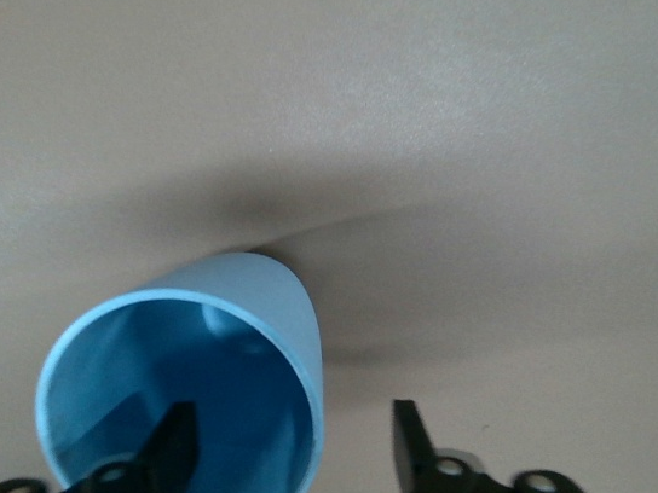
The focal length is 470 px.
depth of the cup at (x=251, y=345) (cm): 23
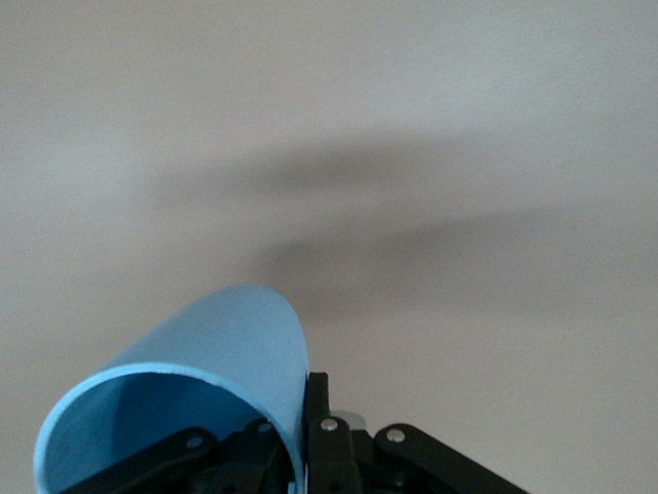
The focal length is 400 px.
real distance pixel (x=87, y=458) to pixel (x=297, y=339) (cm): 8
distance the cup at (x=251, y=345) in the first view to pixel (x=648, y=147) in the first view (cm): 20
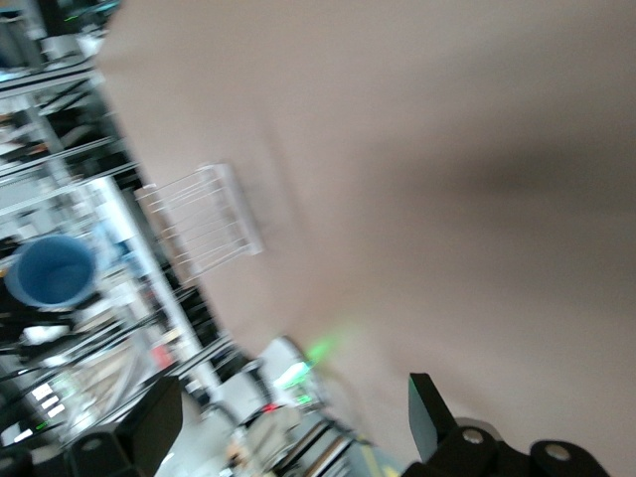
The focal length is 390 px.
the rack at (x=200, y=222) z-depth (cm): 96
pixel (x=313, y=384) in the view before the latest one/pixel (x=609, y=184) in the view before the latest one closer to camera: pixel (x=313, y=384) in the view before the latest one
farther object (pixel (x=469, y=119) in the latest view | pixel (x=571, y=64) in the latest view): pixel (x=469, y=119) in the latest view
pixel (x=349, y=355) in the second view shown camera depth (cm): 30
